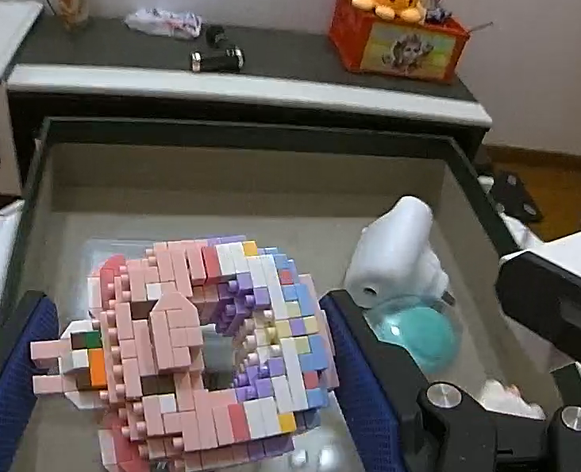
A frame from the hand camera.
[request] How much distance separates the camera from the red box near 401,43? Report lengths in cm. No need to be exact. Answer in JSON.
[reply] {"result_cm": 115}
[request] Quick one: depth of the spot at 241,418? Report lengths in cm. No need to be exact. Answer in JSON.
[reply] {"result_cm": 9}
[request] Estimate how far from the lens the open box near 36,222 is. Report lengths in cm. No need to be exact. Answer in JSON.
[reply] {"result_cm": 24}
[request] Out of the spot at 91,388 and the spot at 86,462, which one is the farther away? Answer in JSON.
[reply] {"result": "spot at 86,462"}
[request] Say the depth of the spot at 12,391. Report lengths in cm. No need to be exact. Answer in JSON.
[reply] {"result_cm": 8}
